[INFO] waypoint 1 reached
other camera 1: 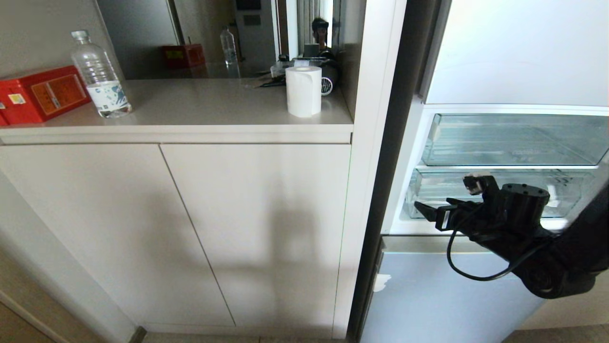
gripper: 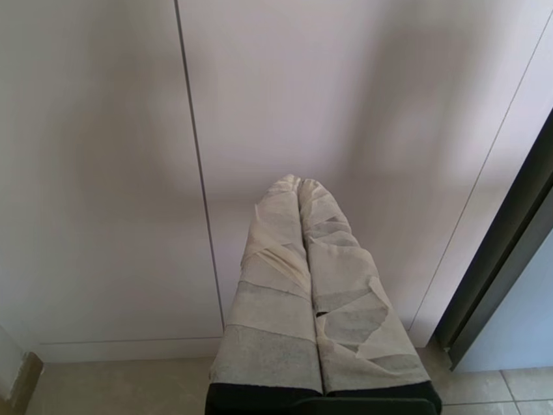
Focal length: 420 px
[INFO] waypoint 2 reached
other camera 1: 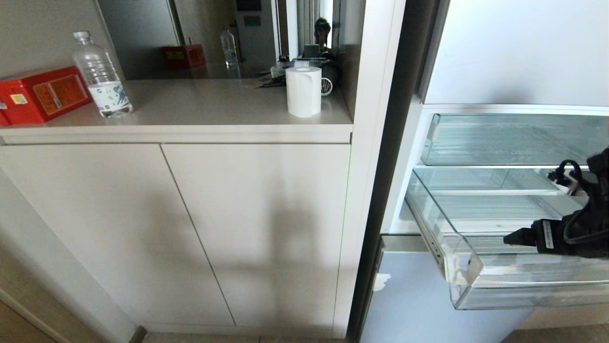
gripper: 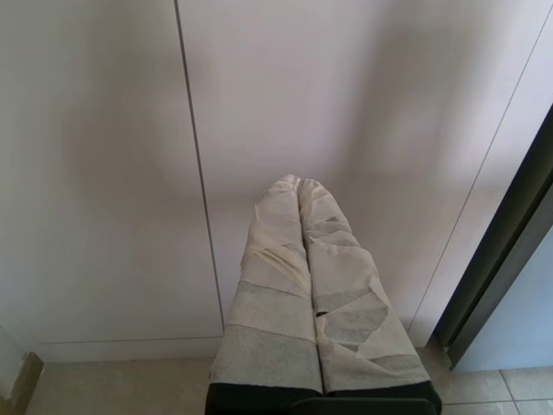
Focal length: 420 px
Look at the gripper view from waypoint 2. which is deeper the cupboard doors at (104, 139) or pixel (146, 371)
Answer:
pixel (146, 371)
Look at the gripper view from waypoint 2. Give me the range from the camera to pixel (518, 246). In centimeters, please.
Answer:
79.5
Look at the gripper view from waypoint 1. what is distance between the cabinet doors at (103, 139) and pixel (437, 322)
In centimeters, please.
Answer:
85.3
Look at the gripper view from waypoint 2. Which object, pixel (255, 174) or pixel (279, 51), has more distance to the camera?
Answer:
pixel (255, 174)
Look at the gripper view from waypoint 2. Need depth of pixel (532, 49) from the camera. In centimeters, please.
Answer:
58.4
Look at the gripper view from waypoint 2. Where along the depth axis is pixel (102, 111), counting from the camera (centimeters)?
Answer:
57.8
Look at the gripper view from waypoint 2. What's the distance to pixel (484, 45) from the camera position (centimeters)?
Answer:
57.1
